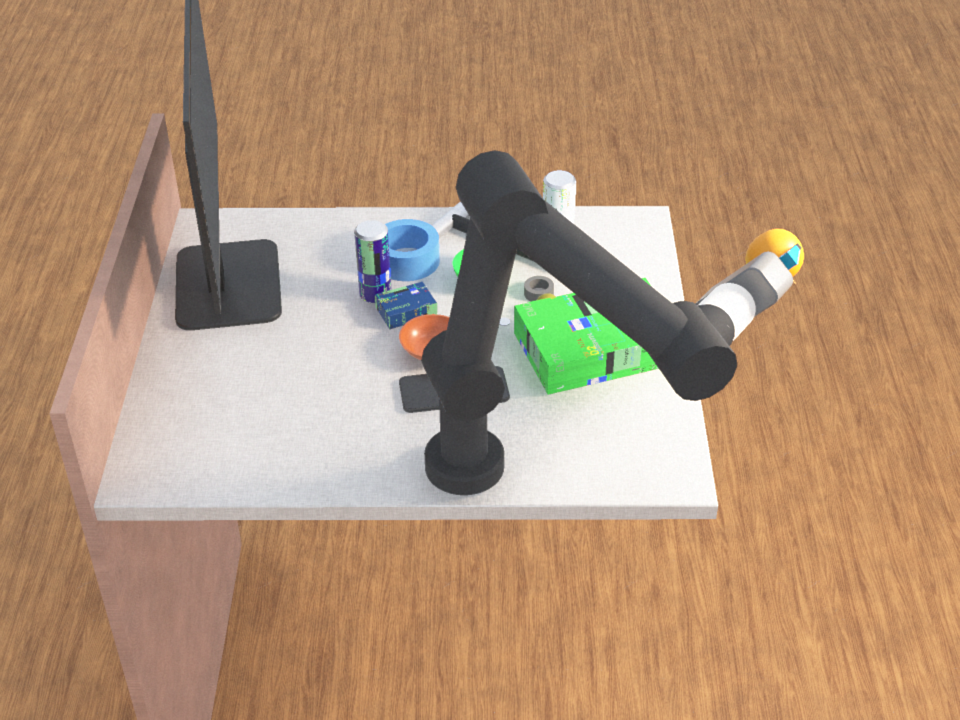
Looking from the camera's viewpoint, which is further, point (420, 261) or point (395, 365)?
point (420, 261)

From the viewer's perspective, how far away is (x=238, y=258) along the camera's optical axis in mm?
2378

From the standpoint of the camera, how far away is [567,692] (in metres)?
2.809

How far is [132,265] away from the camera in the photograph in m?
2.180

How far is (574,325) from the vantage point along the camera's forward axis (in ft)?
7.090

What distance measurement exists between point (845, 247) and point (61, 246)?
2.182 metres

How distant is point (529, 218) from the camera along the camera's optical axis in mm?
1704

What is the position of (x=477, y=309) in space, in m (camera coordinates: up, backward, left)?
(0.064, -1.792, 0.003)

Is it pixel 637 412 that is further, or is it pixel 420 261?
pixel 420 261

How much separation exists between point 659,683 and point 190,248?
126.5 centimetres

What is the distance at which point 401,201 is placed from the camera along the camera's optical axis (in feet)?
13.458

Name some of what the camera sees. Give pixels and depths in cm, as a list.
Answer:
- can (372, 259): 223.4 cm

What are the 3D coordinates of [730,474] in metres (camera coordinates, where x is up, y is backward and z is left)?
(-0.264, -3.259, -0.577)

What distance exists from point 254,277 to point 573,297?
535 mm

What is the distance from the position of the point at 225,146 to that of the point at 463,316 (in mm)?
2706

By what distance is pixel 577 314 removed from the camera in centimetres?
218.1

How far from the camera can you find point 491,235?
1.702 meters

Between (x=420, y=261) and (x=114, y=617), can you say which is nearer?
(x=114, y=617)
